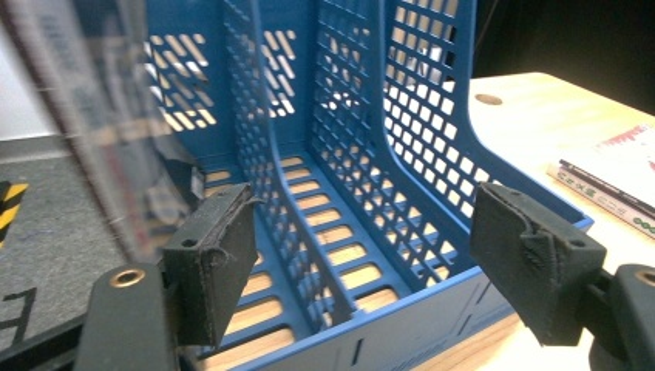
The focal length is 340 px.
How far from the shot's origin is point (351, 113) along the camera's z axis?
0.931 ft

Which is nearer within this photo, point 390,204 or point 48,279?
point 390,204

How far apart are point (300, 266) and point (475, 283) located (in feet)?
0.339

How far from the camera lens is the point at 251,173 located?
291 mm

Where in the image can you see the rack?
(433, 101)

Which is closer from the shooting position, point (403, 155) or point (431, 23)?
point (431, 23)

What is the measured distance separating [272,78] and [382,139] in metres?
0.145

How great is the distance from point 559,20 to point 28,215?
2.129 m

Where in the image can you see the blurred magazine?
(91,101)

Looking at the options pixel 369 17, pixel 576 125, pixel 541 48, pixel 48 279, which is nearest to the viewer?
pixel 369 17

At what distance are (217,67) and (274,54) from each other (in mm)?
54

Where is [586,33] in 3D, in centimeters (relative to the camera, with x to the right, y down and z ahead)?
(101.7, -60.0, 131.1)

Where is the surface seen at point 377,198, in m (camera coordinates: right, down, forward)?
(0.041, 0.011, 0.282)

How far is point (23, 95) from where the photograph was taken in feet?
3.987

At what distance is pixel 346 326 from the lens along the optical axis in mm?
137

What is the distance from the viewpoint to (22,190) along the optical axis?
1.179m

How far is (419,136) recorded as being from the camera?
1.082 ft

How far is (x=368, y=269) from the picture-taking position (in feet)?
0.889

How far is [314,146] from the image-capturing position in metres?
0.367
